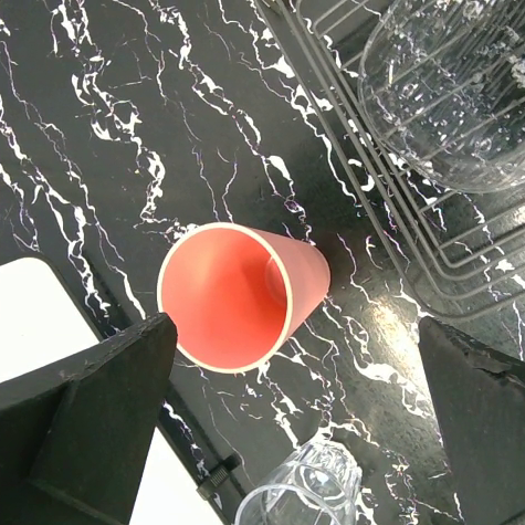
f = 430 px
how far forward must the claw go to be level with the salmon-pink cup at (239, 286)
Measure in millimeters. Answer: 128 millimeters
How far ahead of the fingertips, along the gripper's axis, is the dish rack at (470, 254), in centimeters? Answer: 13.4 centimeters
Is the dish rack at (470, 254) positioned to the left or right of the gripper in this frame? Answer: right
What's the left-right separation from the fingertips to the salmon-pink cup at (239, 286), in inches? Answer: left: 2.0 inches
